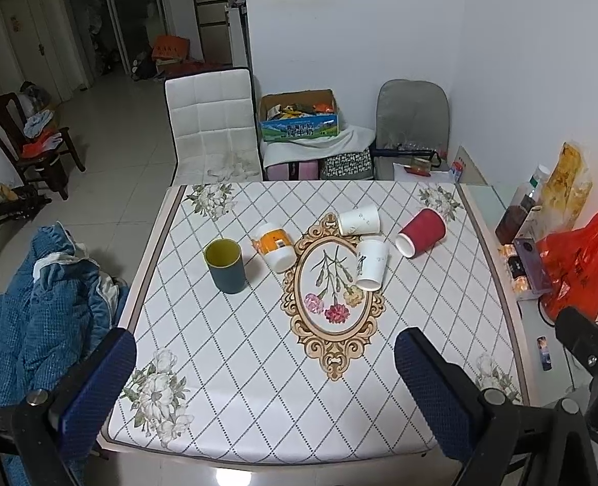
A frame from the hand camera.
Q1. The white chair @ x=211, y=123 or the red paper cup @ x=421, y=232, which one's closer? Reply in plain English.
A1. The red paper cup is closer.

Q2. Now determine: the orange-and-white cup @ x=273, y=245 or the spot at x=108, y=282, which is farther from the camera? Reply in plain English.
A2. The spot at x=108, y=282 is the more distant one.

Q3. Which of the blue blanket @ x=36, y=316 and the table @ x=241, y=377 is the camera farther from? Reply in plain English.
A3. The blue blanket, by depth.

Q4. Which is the closer of the two, the spot at x=12, y=124 or the spot at x=213, y=282? Reply in plain English.
A4. Closer: the spot at x=213, y=282

Q5. Tell me how far into the scene the spot at x=257, y=44 sits, measured from the camera. Reply in plain English.
A5. Its depth is about 119.6 centimeters.

Q6. What's the depth of the spot at x=214, y=103 in this frame? Reply in plain English.
A6. Roughly 127.4 centimeters from the viewpoint.

